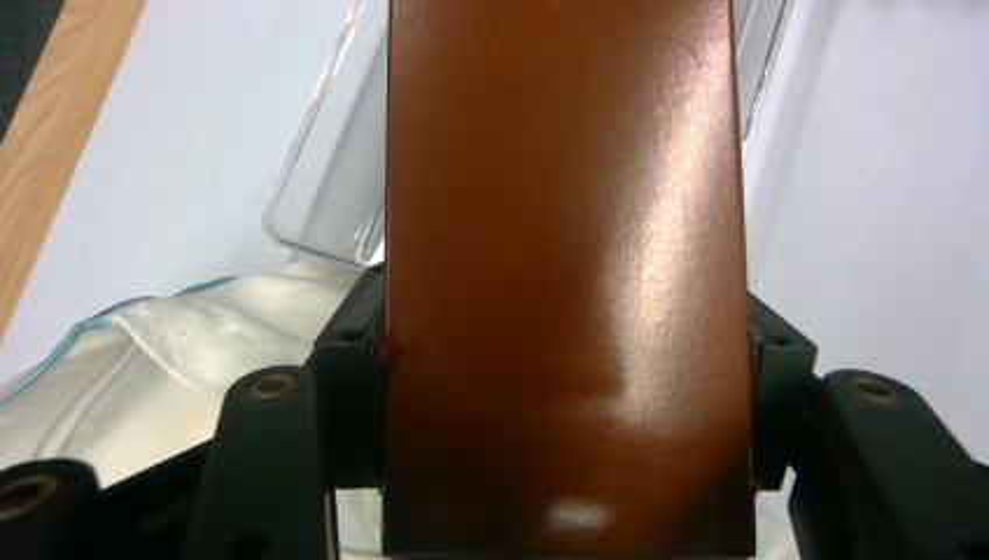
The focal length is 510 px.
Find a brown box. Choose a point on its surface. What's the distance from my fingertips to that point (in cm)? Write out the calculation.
Where the fingertips would meet: pixel (537, 314), depth ≈ 11.4 cm
Brown box: pixel (560, 269), depth ≈ 7.8 cm
Ahead = object depth - fingertip depth = 7.8 - 11.4 = -3.6 cm
Right of the fingertips ≈ 0.1 cm
Down from the fingertips ≈ -0.9 cm
Straight-line distance = √(ahead² + right² + down²) = √((-3.6)² + 0.1² + (-0.9)²) = 3.7 cm
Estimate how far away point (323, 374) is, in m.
0.074
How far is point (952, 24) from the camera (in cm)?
23.8
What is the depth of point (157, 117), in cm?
29.5
